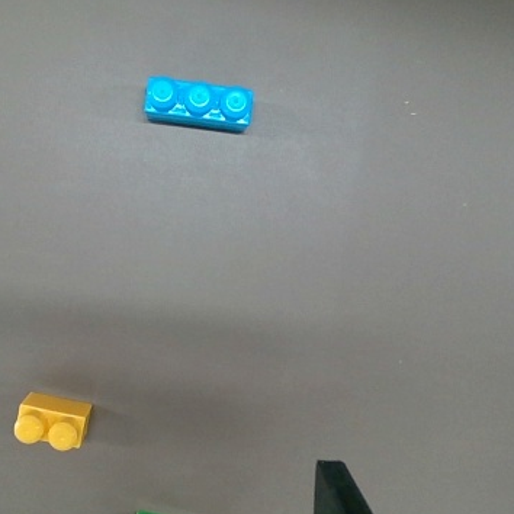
Is the yellow block at x=52, y=420 less than 20 cm from the gripper's fingertips?
nope

Is the blue three-stud brick at x=204, y=105 located on the left relative to the gripper in this image?
nope

In gripper-forward terms, how far away is the blue three-stud brick at x=204, y=105 from the tips?
Something like 33.9 cm.

